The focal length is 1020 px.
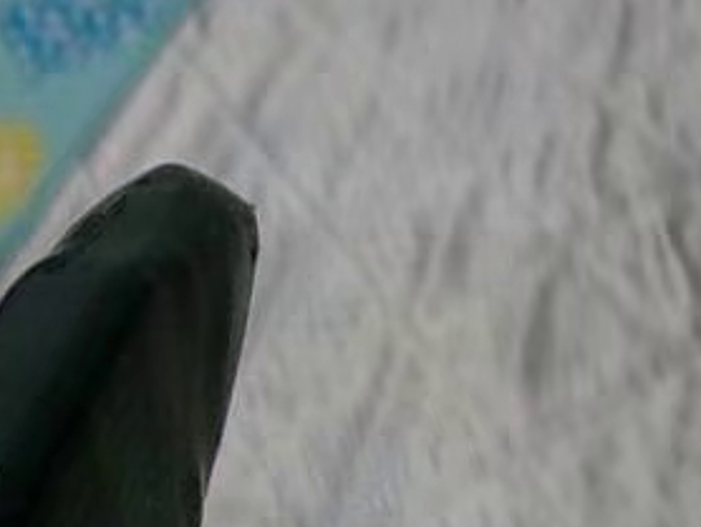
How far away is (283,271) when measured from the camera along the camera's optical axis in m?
0.591

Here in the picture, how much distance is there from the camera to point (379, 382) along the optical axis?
526 mm

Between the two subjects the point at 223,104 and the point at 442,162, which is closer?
the point at 442,162

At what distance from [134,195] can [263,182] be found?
0.555 meters

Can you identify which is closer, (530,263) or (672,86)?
(530,263)

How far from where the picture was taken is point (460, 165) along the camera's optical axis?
2.055 ft

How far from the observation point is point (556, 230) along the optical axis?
57.4 centimetres

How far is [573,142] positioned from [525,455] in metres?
0.223

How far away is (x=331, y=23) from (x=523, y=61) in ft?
0.502

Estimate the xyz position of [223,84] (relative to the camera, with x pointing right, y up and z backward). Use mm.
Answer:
(-86, 124, -725)

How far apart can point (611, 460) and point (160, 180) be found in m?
0.407

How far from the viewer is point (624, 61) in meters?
0.668

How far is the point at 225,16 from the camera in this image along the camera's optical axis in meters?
0.788

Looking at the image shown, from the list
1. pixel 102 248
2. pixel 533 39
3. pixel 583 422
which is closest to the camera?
pixel 102 248

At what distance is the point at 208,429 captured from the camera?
9.4 centimetres

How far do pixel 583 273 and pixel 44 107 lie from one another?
405 mm

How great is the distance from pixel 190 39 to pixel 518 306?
36.2 cm

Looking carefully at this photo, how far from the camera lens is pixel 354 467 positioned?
0.496 m

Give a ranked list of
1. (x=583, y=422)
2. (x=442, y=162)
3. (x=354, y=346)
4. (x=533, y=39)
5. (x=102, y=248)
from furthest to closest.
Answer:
(x=533, y=39) > (x=442, y=162) > (x=354, y=346) > (x=583, y=422) > (x=102, y=248)

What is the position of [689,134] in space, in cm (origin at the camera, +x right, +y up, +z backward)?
(20.8, 7.8, -60.9)

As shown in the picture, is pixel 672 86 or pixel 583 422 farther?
pixel 672 86

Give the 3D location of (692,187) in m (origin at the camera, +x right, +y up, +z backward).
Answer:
(0.199, 0.043, -0.578)

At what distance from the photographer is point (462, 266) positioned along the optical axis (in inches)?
22.38
